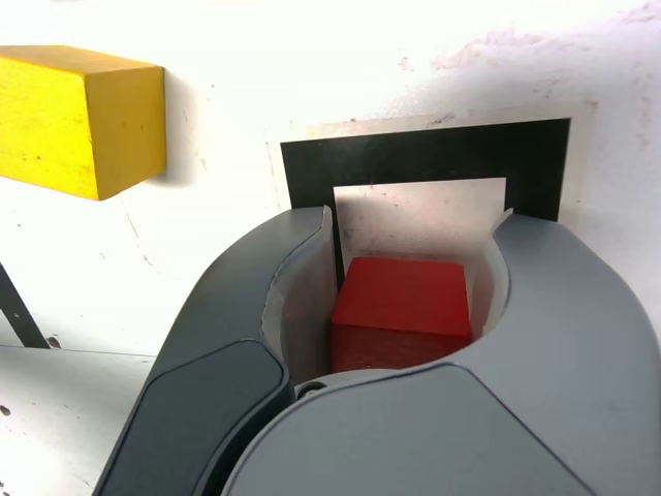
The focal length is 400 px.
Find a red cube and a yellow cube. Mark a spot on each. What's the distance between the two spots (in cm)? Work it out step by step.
Red cube: at (400, 314), depth: about 11.7 cm
Yellow cube: at (84, 113), depth: about 11.8 cm
Offset across the image: about 11.0 cm
Depth offset = 11.8 - 11.7 = 0.1 cm
Straight-line distance = sqrt(offset across the image^2 + depth offset^2) = sqrt(11.0^2 + 0.1^2) = 11.0 cm
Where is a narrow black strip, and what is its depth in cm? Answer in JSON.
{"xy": [19, 317], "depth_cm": 23.4}
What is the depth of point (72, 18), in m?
0.14
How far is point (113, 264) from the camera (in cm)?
19.7
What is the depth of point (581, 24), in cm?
11.5
